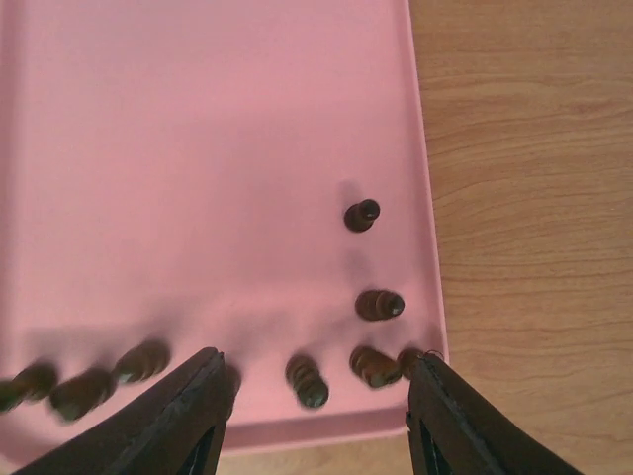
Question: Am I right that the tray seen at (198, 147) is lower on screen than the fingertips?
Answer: No.

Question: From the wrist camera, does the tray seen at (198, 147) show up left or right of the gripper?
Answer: Left.

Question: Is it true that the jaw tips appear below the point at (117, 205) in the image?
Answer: Yes.

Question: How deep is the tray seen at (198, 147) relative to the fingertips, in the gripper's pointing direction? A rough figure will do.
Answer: 0.14 metres.

